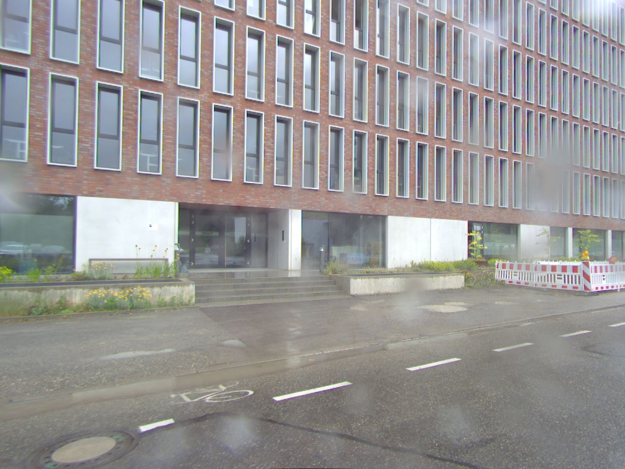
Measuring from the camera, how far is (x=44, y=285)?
29.3 feet

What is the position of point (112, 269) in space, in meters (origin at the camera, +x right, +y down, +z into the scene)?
(-7.05, 1.19, 13.55)

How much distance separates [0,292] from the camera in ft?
27.9

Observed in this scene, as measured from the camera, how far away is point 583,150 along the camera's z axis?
93.9 feet

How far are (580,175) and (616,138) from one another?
6.28 metres

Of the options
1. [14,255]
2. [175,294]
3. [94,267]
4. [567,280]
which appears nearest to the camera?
[175,294]

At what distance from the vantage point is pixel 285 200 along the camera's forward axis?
665 inches

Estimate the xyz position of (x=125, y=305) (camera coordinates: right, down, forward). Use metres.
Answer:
(-4.52, 1.66, 9.29)

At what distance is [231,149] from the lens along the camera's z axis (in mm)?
15706

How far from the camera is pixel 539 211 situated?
25.8 m

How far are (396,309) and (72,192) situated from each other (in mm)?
11288

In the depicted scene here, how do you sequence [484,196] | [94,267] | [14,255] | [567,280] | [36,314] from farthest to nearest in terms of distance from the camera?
[484,196]
[567,280]
[14,255]
[94,267]
[36,314]

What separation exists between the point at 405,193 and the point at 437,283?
642 centimetres

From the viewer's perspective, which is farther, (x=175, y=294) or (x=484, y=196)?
(x=484, y=196)

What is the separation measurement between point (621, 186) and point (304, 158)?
28832mm

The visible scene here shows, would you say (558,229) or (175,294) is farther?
(558,229)

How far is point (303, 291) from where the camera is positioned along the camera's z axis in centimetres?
1246

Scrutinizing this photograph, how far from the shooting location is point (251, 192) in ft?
52.7

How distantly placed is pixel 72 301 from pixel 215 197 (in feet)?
23.4

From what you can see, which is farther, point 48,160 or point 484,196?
point 484,196

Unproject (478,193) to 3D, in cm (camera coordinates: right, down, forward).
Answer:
(993, -235, 2300)

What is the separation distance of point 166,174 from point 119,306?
21.6ft

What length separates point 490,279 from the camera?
664 inches
